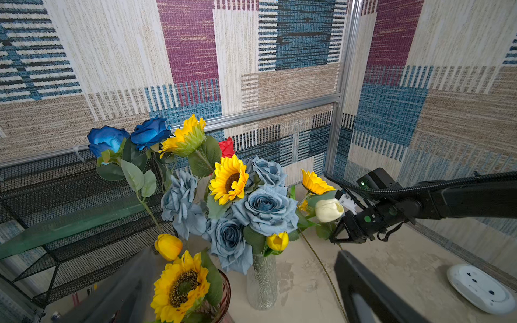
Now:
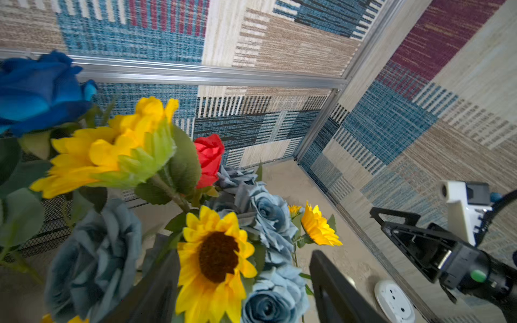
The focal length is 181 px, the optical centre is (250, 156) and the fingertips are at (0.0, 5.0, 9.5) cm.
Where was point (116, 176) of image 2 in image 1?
[183, 144]
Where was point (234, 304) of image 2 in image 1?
[238, 200]
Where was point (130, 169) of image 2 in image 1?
[188, 141]
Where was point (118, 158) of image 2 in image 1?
[184, 135]
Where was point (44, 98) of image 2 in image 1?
[155, 130]
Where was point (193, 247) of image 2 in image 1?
[221, 181]
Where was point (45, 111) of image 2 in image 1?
[156, 135]
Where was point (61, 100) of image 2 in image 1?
[161, 130]
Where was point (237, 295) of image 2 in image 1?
[240, 196]
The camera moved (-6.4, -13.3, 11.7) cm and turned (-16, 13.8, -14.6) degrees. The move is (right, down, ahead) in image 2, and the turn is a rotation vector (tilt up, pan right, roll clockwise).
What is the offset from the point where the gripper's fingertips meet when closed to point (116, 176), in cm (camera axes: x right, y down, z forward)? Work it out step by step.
Match in image 1: (183, 144)
Lens distortion: small
With the camera's turn undone = (183, 144) rotated by (16, -13.8, 14.6) degrees = (133, 58)
Disparity in y = 58 - 176 = -118 px
Pixels from centre = 58 - 156 = -98 px
Depth = (focal length * move down - pixels from centre * move ahead) / disparity = (181 * (-13.3) - (-98) * 11.7) / (-118) = (-2407.3 - (-1146.6)) / (-118) = -1260.7 / (-118) = 10.7 cm
Right of the camera = (x - centre x) * depth / focal length = (116 - 250) * 10.7 / 181 = -7.9 cm
Down from the camera = (y - centre y) * depth / focal length = (176 - 156) * 10.7 / 181 = 1.2 cm
Offset = (right, down, depth) - fingertips = (-7.9, 1.2, 10.7) - (0.0, 5.0, 9.5) = (-7.9, -3.8, 1.2) cm
If I closed now, would that point be between the fingertips? no
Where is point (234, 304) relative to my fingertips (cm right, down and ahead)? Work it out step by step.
Match in image 1: (238, 200)
Lens distortion: small
With the camera's turn undone = (238, 200) rotated by (16, -13.8, 14.6) degrees = (189, 140)
Disparity in y = 140 - 304 = -164 px
Pixels from centre = 140 - 156 = -16 px
Depth = (focal length * move down - pixels from centre * move ahead) / disparity = (181 * (-13.3) - (-16) * 11.7) / (-164) = (-2407.3 - (-187.2)) / (-164) = -2220.1 / (-164) = 13.5 cm
Right of the camera ≈ -1.1 cm
Down from the camera ≈ 10.4 cm
Offset = (right, down, depth) - fingertips = (-1.1, 10.4, 13.5) - (0.0, 5.0, 9.5) = (-1.1, 5.4, 4.0) cm
If I closed now, would that point be between the fingertips? no
